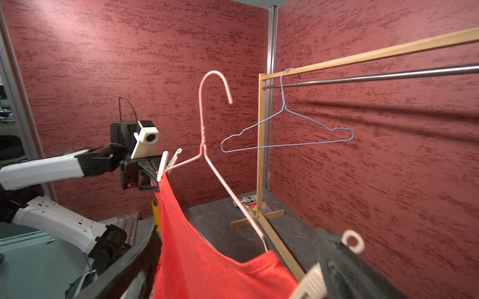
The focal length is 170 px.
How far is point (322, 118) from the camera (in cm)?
66.6
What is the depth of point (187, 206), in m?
0.932
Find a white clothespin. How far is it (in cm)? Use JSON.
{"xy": [162, 167], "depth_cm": 34.0}
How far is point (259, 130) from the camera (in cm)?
67.2
